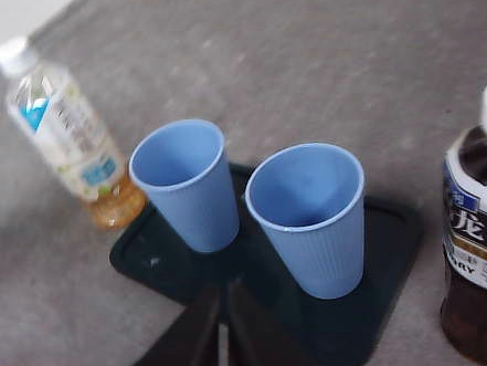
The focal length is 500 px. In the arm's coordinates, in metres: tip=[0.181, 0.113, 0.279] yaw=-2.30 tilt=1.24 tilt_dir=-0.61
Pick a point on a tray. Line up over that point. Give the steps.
Tray: pixel (338, 331)
Going straight down, the gripper lands: below the picture
Error right in the picture ≈ 0.008 m
Error up in the picture ≈ 0.134 m
Picture right, in the arm's axes = (cos(yaw), sin(yaw)) = (cos(-2.30), sin(-2.30)) = (-0.666, -0.746)
Picture up, in the arm's axes = (-sin(yaw), cos(yaw)) = (0.746, -0.666)
Move = error right × picture right + error up × picture up = 0.008 × (-0.666, -0.746) + 0.134 × (0.746, -0.666) = (0.095, -0.095) m
New position = tip + move = (0.181, 0.113) + (0.095, -0.095) = (0.276, 0.018) m
Distance to move = √(0.095² + (-0.095)²) = 0.134 m
Already lined up (within 0.02 m)? 0.134 ≥ 0.02, so no
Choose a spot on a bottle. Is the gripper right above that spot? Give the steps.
Bottle: pixel (46, 103)
Going straight down, the gripper lands: below the picture
Error right in the picture ≈ -0.180 m
Error up in the picture ≈ 0.282 m
Picture right, in the arm's axes = (cos(yaw), sin(yaw)) = (cos(-2.30), sin(-2.30)) = (-0.666, -0.746)
Picture up, in the arm's axes = (-sin(yaw), cos(yaw)) = (0.746, -0.666)
Move = error right × picture right + error up × picture up = -0.180 × (-0.666, -0.746) + 0.282 × (0.746, -0.666) = (0.330, -0.054) m
New position = tip + move = (0.181, 0.113) + (0.330, -0.054) = (0.511, 0.059) m
Distance to move = √(0.330² + (-0.054)²) = 0.334 m
Lined up (within 0.02 m)? 0.334 ≥ 0.02, so no
